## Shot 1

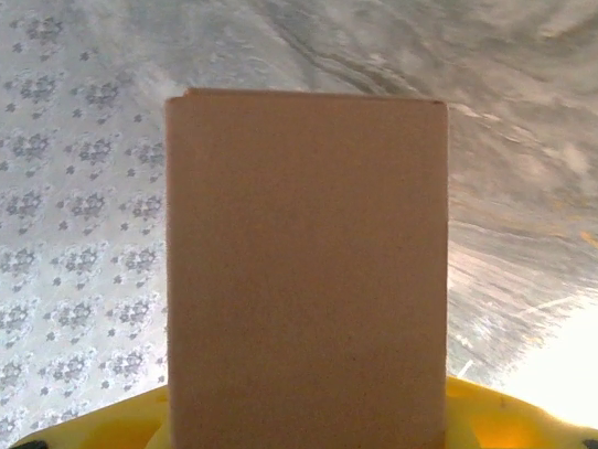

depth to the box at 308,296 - 6.3 cm
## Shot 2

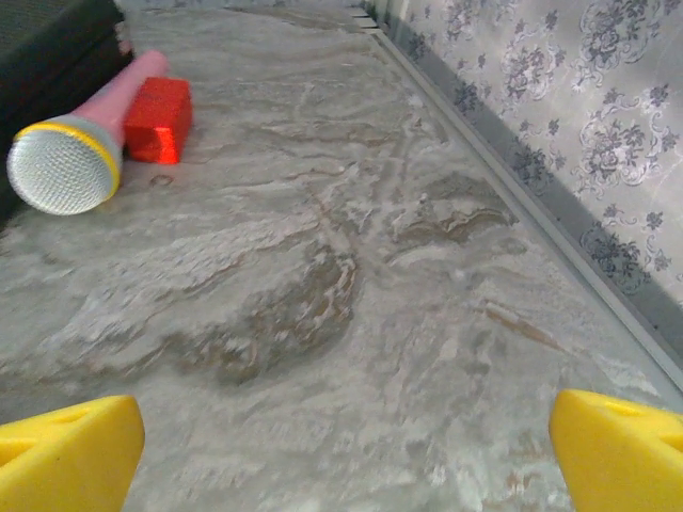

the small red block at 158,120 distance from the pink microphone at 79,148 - 5.9 cm
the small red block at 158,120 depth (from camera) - 26.7 cm
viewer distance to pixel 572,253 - 30.3 cm
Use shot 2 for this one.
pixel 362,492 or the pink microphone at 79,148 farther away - the pink microphone at 79,148
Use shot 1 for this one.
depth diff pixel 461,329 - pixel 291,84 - 5.7 cm
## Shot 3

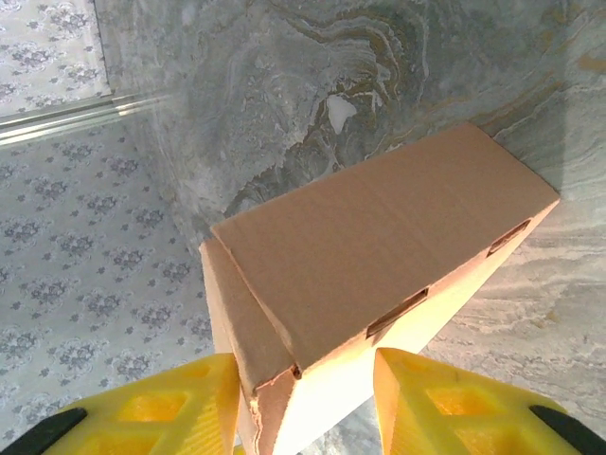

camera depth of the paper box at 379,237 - 9.4 cm
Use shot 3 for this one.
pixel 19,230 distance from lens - 61.9 cm
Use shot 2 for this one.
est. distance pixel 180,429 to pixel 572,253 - 27.9 cm
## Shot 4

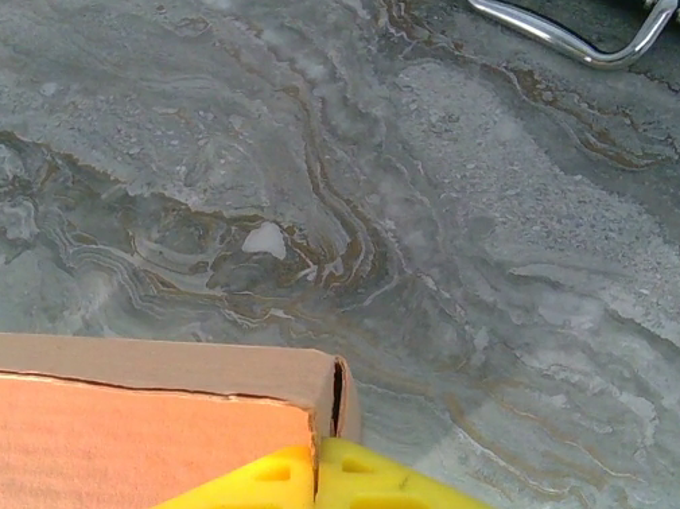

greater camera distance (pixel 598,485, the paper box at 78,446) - pixel 598,485
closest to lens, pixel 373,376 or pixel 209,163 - pixel 373,376
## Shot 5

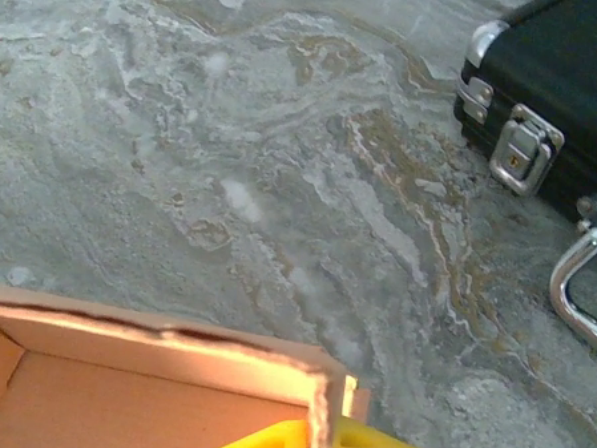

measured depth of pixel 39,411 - 18.9 cm
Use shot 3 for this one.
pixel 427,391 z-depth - 7.0 cm
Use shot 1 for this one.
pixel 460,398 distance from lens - 7.5 cm
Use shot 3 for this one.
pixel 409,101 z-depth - 14.8 cm
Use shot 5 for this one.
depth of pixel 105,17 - 36.8 cm
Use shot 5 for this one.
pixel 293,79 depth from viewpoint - 31.9 cm
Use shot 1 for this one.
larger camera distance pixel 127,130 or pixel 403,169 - pixel 127,130
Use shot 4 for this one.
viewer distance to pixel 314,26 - 30.5 cm
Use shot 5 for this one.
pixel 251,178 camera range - 27.6 cm
